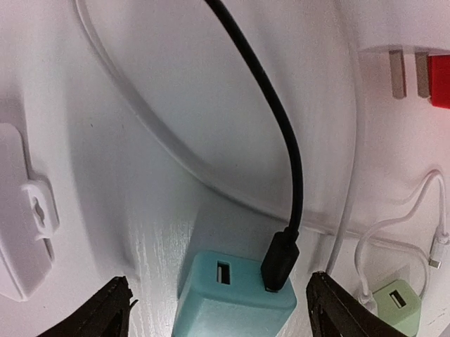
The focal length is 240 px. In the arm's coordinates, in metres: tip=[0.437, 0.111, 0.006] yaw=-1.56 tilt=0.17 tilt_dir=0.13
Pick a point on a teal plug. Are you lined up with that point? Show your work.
Teal plug: at (226, 302)
Spot straight below the gripper: (218, 292)
Gap right in the picture ≈ 0.003 m
Gap up in the picture ≈ 0.013 m (as if seen from straight overhead; perspective puts the point's pixel below the landing spot)
Picture right, in the arm's axes = (cos(yaw), sin(yaw)) = (cos(-1.56), sin(-1.56)) = (0.011, -1.000)
Picture up, in the arm's axes = (-sin(yaw), cos(yaw)) = (1.000, 0.011)
Move = gap right * picture right + gap up * picture up = 0.003 * (0.011, -1.000) + 0.013 * (1.000, 0.011) = (0.013, -0.003) m
Goal = tip + move = (0.437, 0.111) + (0.013, -0.003) = (0.450, 0.108) m
Length of the move = sqrt(0.013^2 + (-0.003)^2) = 0.013 m
Lined up (within 0.02 m)? 0.013 < 0.02, so yes
